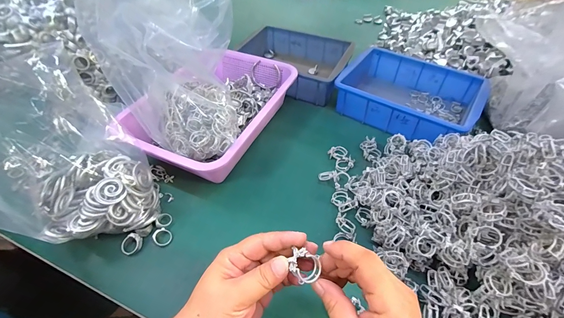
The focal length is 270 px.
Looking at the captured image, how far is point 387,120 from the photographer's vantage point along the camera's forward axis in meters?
0.51

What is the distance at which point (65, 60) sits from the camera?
1.039 ft

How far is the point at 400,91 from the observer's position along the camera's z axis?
60.3 cm

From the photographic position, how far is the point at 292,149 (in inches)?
20.06

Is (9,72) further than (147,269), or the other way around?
(9,72)

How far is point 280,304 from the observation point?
33.6cm

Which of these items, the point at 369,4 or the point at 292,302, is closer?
the point at 292,302

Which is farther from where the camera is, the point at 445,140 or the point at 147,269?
the point at 445,140

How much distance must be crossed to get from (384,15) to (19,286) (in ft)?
4.14

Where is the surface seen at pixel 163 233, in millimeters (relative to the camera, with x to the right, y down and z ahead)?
(-170, 107, 395)

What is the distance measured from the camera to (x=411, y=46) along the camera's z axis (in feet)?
2.24

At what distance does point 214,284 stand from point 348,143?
0.36 metres

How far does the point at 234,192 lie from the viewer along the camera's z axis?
45.5 centimetres

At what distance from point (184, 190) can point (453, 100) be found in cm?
55.5

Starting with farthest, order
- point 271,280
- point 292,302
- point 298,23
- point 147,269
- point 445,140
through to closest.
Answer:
point 298,23, point 445,140, point 147,269, point 292,302, point 271,280

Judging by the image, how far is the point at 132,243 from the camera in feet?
1.26

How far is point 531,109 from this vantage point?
0.47 m

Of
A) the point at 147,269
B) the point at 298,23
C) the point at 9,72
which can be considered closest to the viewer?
the point at 147,269

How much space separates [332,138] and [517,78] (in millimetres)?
334

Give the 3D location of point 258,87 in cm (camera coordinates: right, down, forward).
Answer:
(-4.9, -15.1, 58.3)

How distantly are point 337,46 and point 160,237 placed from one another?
21.41 inches

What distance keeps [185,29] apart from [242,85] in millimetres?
257

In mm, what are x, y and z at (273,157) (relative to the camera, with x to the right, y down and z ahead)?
(-15, -3, 499)
